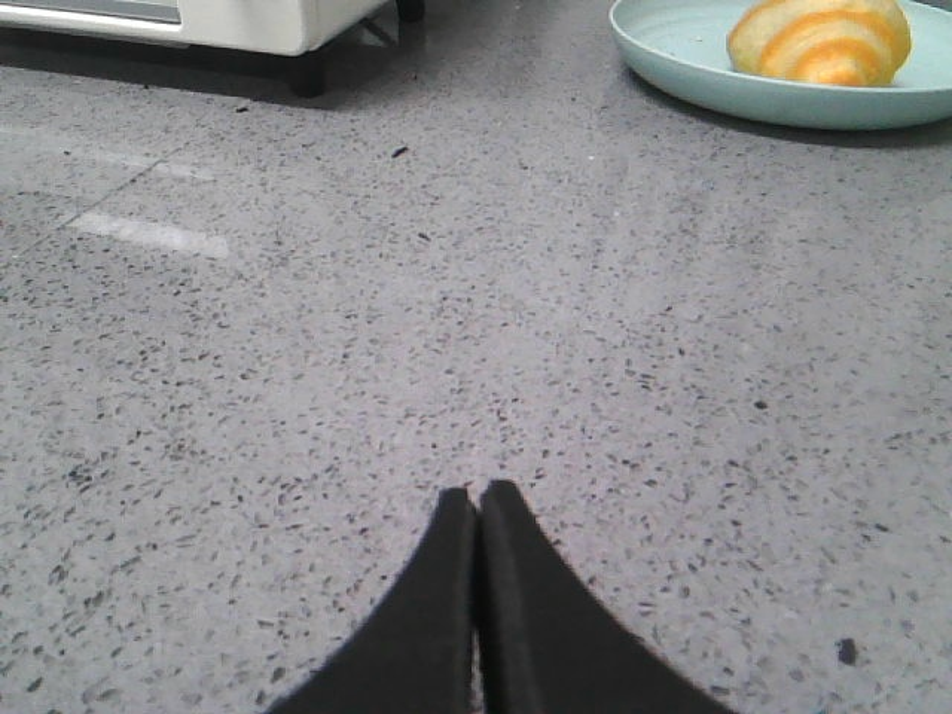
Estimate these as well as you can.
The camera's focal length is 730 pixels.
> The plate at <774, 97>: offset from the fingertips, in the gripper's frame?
Right 5.1in, up 2.3in and forward 9.3in
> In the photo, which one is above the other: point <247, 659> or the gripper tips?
The gripper tips
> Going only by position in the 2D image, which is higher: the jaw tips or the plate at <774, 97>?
The plate at <774, 97>
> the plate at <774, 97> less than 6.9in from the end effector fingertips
No
